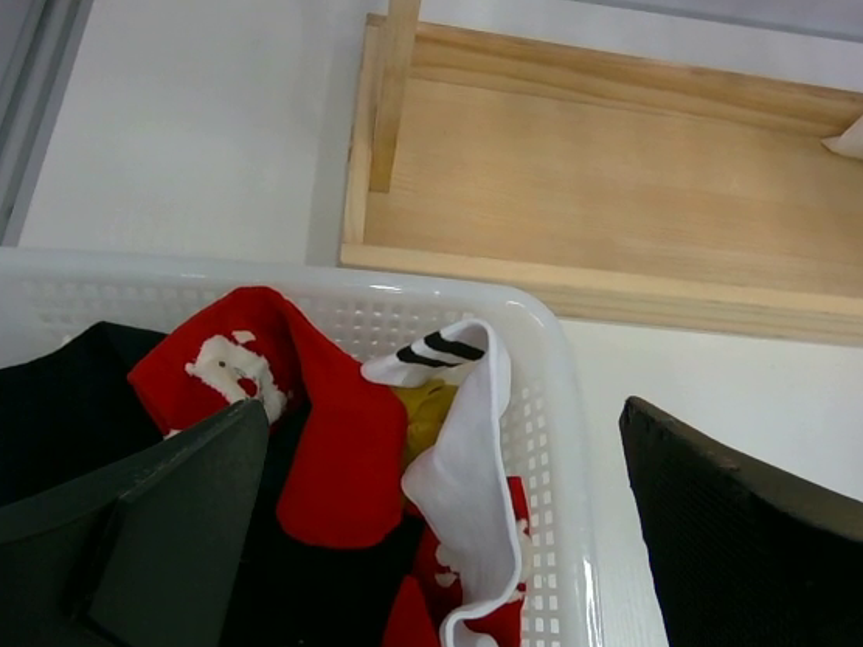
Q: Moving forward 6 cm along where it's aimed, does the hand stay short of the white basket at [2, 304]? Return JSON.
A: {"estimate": true}
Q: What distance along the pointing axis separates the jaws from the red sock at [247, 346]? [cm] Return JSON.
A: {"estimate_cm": 12.0}
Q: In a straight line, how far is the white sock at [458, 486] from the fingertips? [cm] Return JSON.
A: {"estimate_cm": 16.6}
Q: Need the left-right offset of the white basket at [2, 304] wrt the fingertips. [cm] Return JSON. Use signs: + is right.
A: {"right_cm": -23.2}
